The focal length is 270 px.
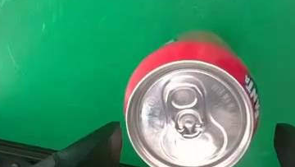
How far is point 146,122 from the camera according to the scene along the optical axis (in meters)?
0.115

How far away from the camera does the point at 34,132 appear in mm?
278

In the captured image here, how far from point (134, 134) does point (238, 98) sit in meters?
0.047

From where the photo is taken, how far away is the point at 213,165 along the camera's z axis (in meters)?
0.114

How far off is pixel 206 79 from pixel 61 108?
19.3 centimetres

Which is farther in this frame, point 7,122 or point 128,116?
point 7,122

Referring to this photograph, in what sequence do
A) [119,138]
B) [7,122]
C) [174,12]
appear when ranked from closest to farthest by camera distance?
1. [119,138]
2. [174,12]
3. [7,122]

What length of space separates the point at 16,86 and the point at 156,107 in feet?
0.660

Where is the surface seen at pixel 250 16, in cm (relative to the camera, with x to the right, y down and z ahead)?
(8.4, -5.4, 20.7)

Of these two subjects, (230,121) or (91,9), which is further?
(91,9)

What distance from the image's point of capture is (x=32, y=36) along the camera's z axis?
0.250 metres

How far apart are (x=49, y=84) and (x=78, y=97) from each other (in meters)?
0.030

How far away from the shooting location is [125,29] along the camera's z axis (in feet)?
0.758

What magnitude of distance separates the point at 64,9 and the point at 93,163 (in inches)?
7.44

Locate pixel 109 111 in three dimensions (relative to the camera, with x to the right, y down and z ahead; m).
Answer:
(-0.035, 0.026, 0.255)

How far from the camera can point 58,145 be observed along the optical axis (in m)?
0.277

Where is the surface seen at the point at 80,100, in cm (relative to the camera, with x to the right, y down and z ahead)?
(-6.2, 1.6, 25.8)

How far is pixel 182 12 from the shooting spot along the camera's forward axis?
0.713ft

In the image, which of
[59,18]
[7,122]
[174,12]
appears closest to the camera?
[174,12]

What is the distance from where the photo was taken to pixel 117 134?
0.330 ft

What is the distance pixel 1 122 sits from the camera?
0.927 feet

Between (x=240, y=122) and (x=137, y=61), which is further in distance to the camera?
(x=137, y=61)

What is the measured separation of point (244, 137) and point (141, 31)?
14.5 cm
